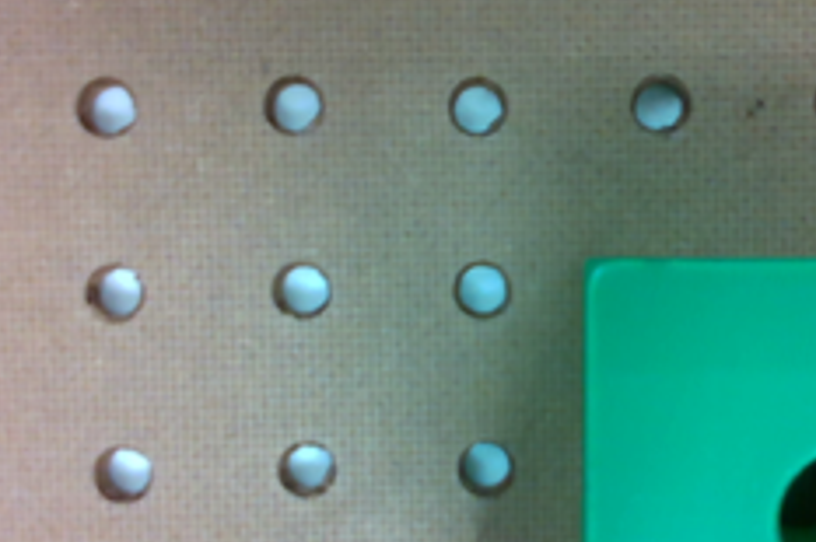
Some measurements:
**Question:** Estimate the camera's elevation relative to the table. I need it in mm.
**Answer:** 150

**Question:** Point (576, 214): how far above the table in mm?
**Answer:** 0

